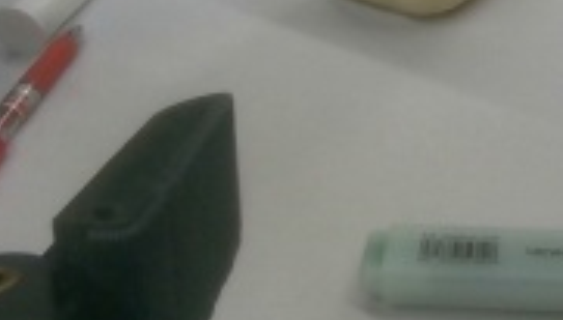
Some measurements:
Measured in 3D, the distance from the green-capped white highlighter at 508,268 to the spot at pixel 1,234 is 17.7 centimetres.
The z-distance from the camera to the spot at pixel 527,299 is 18.3 centimetres.
Weighing the green-capped white highlighter at 508,268 against the spot at pixel 353,97 for camera distance, the nearer is the green-capped white highlighter at 508,268.
Looking through the camera, the spot at pixel 527,206 is about 22.0 centimetres away.
From where the picture was taken, the spot at pixel 374,23 is about 32.5 centimetres away.
Weighing the spot at pixel 265,194 against the spot at pixel 225,38 for camera distance, the nearer is the spot at pixel 265,194.
